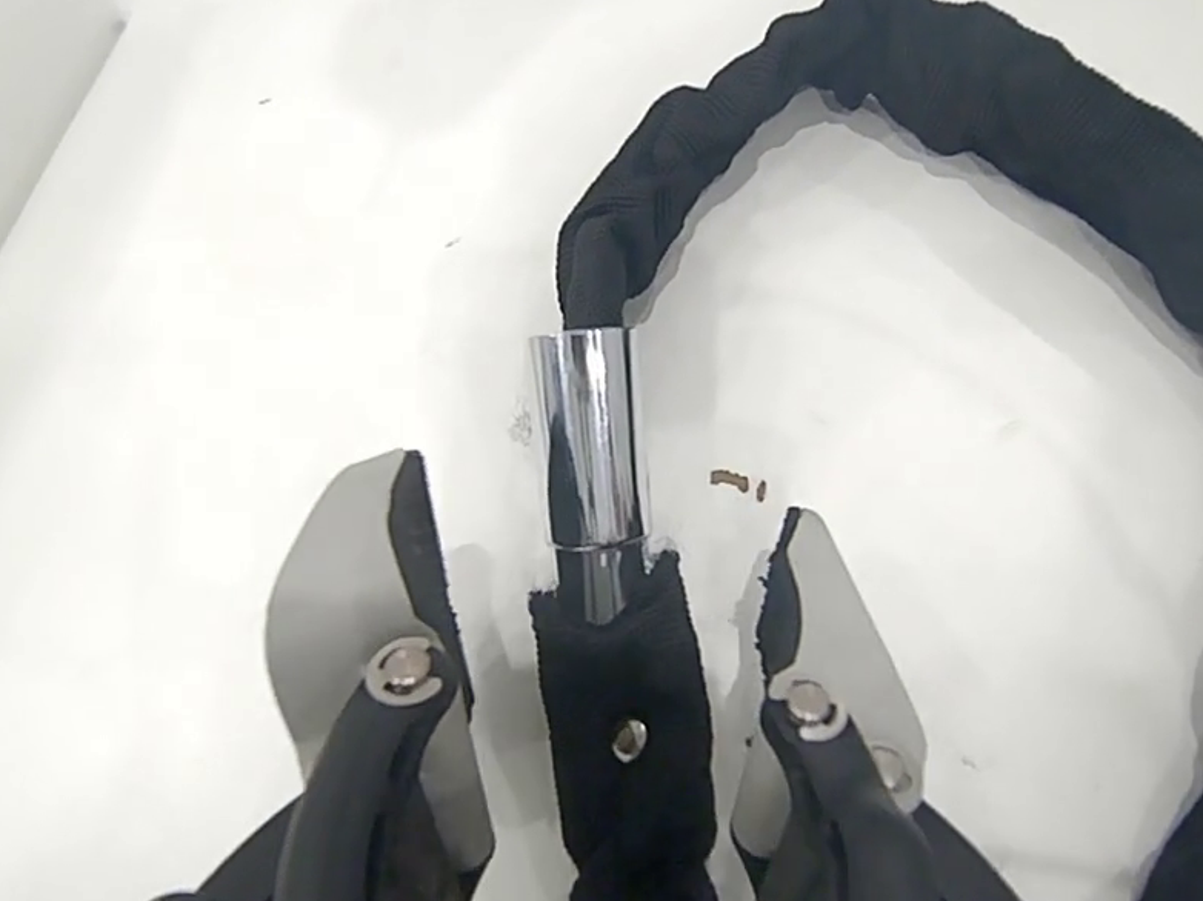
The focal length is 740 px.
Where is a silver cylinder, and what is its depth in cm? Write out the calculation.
Position in the image: (583, 374)
Opposite edges: (579, 331), (606, 622)
Span in pixels = √((606 - 579)² + (622 - 331)²) = 292 px
Actual span ≈ 4.7 cm
Depth = focal length · actual span / span in pixels = 740 · 4.7 / 292 = 11.9 cm
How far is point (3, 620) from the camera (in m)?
0.158
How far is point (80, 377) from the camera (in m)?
0.177
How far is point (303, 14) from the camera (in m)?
0.210
